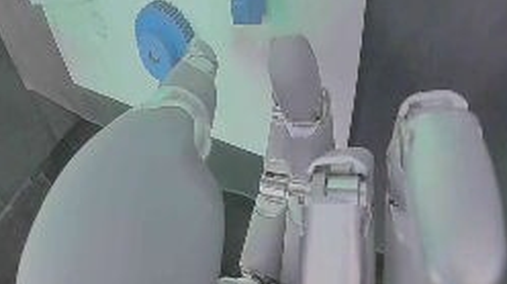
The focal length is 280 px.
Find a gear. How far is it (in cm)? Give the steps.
Pixel: (162, 33)
Endpoints: (142, 57), (181, 10)
Apparent size = √((181 - 142)² + (57 - 10)²) = 61 px
True size ≈ 4.6 cm
Depth = focal length · true size / apparent size = 280 · 4.6 / 61 = 21.1 cm
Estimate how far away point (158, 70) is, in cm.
21.6
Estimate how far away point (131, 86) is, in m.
0.296
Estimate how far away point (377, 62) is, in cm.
14.2
